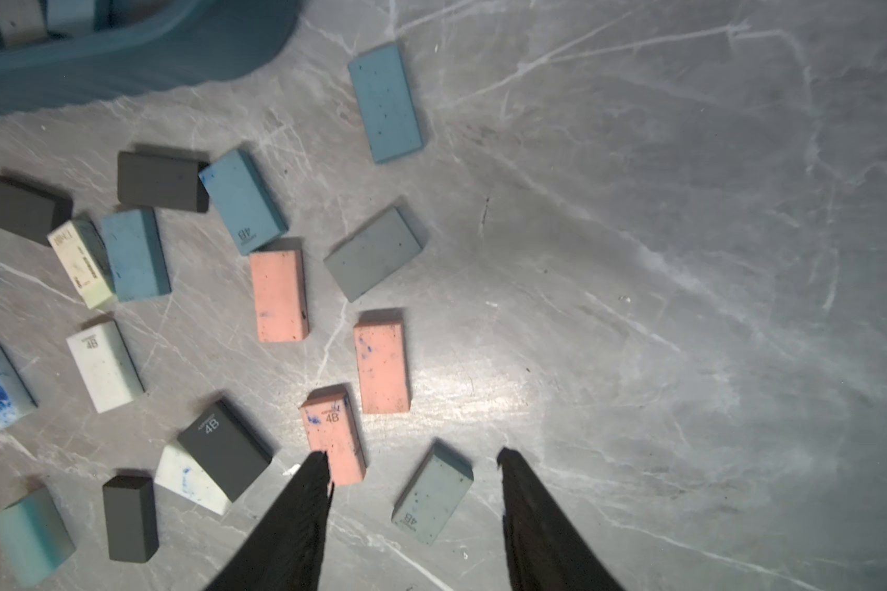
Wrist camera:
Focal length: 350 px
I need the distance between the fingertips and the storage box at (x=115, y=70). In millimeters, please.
~177 millimeters.

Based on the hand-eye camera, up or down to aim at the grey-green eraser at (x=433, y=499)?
Down.

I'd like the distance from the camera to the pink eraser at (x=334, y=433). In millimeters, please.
~186 millimeters.

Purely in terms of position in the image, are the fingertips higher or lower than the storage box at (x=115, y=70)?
Lower.

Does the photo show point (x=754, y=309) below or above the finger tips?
Above.

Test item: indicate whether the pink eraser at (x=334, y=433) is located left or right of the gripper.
Left.

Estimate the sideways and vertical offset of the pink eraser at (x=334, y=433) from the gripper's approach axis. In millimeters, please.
Left by 44 millimeters, then down by 67 millimeters.

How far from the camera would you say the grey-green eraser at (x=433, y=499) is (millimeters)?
~186 millimeters.

